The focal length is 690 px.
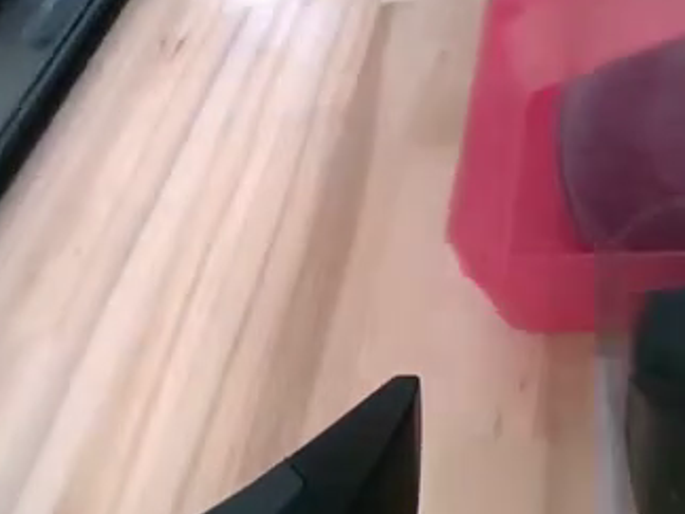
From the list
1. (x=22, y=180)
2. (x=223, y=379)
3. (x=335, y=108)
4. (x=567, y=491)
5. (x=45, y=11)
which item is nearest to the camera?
(x=567, y=491)

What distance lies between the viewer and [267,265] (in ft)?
1.32

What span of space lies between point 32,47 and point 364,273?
2.96m

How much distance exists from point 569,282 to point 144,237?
28.7 centimetres

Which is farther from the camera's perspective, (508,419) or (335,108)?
(335,108)

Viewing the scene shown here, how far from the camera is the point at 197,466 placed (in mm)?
336

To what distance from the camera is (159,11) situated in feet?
2.09

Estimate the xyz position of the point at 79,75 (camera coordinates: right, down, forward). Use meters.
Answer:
(-0.211, -0.148, 0.615)

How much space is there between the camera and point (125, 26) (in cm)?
64.2

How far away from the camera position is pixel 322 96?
48.0cm

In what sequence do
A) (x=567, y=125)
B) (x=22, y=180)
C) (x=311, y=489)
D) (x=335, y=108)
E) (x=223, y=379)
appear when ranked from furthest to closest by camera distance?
(x=22, y=180)
(x=335, y=108)
(x=223, y=379)
(x=567, y=125)
(x=311, y=489)

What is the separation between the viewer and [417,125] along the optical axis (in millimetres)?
427

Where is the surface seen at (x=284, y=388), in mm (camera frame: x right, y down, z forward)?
(-27, 65, 345)

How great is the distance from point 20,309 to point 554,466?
13.50 inches

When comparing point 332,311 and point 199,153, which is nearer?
point 332,311

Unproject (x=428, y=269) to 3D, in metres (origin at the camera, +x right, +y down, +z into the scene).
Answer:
(0.045, 0.007, 0.356)

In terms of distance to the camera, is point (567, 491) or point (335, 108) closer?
point (567, 491)

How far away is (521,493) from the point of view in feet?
0.87

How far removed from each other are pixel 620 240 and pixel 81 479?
282 millimetres

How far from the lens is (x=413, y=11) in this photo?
0.50m

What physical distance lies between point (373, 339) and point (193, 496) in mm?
109

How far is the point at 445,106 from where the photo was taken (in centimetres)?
42.9

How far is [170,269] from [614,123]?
0.880ft
